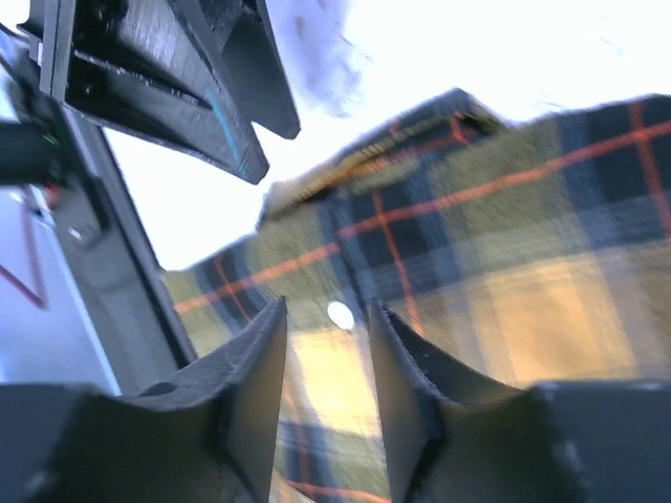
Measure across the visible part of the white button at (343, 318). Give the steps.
Actual size ≈ 1.6 cm
Edges: (329, 304), (352, 327)
Size in pixels = √((352 - 329)² + (327 - 304)²) = 33 px
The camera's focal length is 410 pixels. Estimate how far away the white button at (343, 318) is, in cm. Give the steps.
Depth = focal length · actual size / size in pixels = 410 · 1.6 / 33 = 19.9 cm
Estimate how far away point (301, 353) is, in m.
0.231
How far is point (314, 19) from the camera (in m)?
0.228
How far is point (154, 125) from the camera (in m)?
0.167
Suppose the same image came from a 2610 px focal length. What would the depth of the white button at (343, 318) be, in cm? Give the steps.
Depth = focal length · actual size / size in pixels = 2610 · 1.6 / 33 = 126.5 cm
